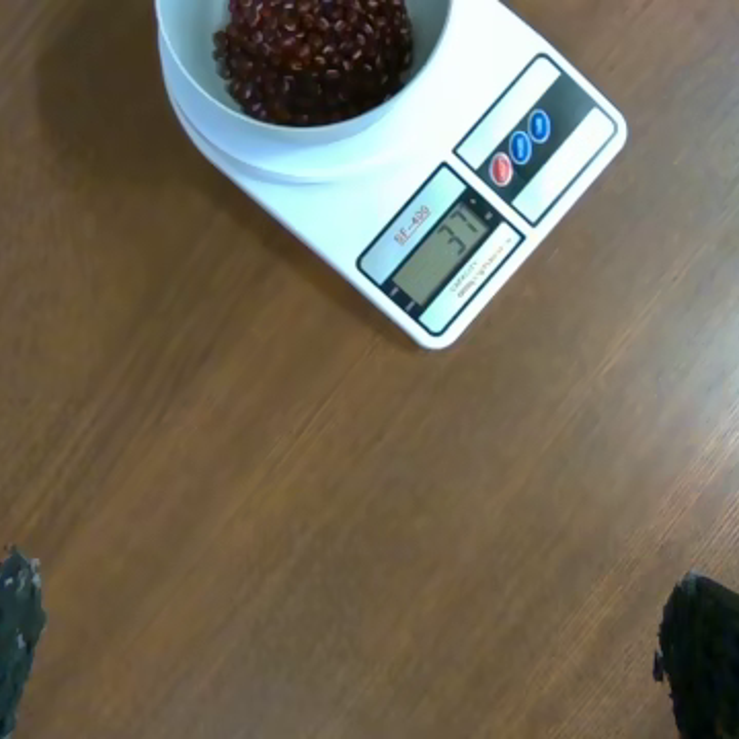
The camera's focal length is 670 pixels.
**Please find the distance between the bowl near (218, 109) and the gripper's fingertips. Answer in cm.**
23.6

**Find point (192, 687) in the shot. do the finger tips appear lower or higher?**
higher

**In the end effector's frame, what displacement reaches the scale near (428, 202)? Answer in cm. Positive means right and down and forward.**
+3.2, -0.2, +25.9

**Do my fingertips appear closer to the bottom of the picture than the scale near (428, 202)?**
yes

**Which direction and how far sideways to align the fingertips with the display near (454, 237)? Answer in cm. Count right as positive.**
+4.5

